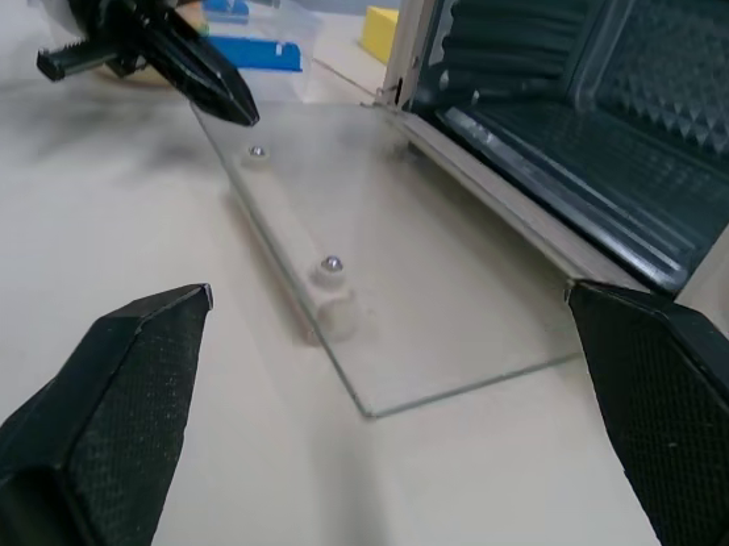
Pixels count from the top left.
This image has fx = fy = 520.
(1) Depth estimate for point (187, 290), please. Roughly is fine. Tell me briefly.
Solution: 9 cm from the camera.
(2) Depth estimate for point (30, 338), please. Roughly is fine. Tell me briefly.
Solution: 19 cm from the camera.
(3) Depth estimate for point (209, 53), please. Roughly is fine. Tell me briefly.
Solution: 29 cm from the camera.
